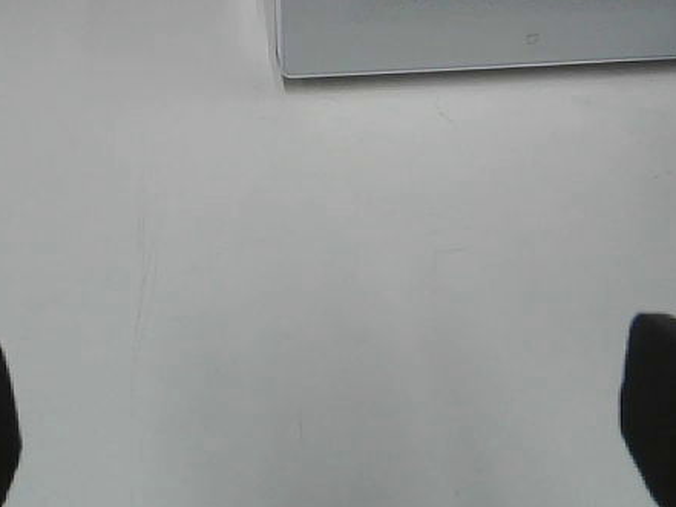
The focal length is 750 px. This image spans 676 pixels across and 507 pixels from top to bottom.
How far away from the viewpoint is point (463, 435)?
1.282 ft

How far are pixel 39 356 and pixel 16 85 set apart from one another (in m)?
0.227

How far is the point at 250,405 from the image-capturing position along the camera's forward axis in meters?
0.395

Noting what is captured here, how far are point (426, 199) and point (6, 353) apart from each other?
0.260 metres

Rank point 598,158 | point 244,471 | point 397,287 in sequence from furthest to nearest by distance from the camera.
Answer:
point 598,158 → point 397,287 → point 244,471

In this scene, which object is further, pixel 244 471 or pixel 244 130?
pixel 244 130

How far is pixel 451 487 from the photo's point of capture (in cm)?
37.5

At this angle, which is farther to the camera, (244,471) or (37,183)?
(37,183)

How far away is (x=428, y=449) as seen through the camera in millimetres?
386

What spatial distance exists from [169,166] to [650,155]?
32.2 centimetres

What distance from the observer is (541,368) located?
0.415 m

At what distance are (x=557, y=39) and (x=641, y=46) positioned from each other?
0.220 feet

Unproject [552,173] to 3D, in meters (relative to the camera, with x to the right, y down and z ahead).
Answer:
(0.141, -0.053, 0.500)

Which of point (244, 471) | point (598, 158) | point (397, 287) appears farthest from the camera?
point (598, 158)

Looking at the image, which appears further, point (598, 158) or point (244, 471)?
point (598, 158)

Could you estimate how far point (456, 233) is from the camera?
0.467 metres

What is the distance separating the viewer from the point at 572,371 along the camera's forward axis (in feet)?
1.362

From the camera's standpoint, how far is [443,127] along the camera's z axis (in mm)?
522

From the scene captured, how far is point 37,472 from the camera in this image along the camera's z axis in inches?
14.57

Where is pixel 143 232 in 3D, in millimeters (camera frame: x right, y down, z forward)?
(-118, -13, 459)

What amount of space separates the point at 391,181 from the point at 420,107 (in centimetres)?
7.6

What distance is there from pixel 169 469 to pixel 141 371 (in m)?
0.056

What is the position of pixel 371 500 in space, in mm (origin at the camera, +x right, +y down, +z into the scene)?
(16, 116, 370)
